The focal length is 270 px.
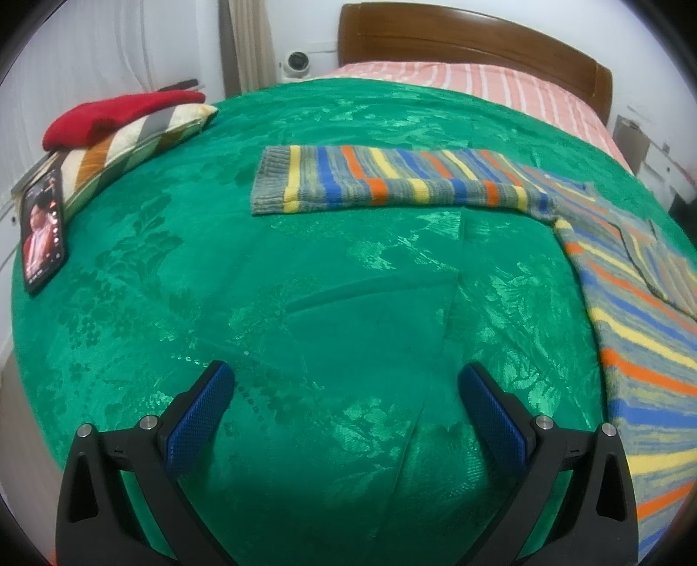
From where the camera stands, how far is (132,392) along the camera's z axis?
0.262 ft

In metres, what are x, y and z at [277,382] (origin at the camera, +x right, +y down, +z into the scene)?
(-0.024, 0.033, 0.089)

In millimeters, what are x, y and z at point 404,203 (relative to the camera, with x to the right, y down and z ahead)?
(37, -54, 164)

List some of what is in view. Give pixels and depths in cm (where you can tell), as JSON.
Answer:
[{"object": "red garment", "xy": [118, 116]}, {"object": "green bedspread", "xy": [331, 279], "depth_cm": 12.2}, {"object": "lit phone", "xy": [44, 231]}, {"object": "striped pillow", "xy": [131, 148], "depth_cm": 23.7}, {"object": "striped knit sweater", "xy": [645, 314]}]

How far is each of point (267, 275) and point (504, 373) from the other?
0.364 ft

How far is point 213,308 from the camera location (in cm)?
11.0

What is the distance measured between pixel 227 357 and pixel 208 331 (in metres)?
0.016

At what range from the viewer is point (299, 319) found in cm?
10.7

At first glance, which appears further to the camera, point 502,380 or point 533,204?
point 533,204

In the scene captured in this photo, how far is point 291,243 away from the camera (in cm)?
13.8

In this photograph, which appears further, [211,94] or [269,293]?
[211,94]

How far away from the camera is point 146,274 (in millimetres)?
122

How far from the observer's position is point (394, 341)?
101mm

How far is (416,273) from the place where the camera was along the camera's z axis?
125mm

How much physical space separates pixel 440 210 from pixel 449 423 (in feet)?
0.423

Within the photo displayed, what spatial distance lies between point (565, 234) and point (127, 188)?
1.312 ft

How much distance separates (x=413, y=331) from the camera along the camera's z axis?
0.104 meters

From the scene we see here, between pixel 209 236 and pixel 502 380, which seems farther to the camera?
pixel 209 236
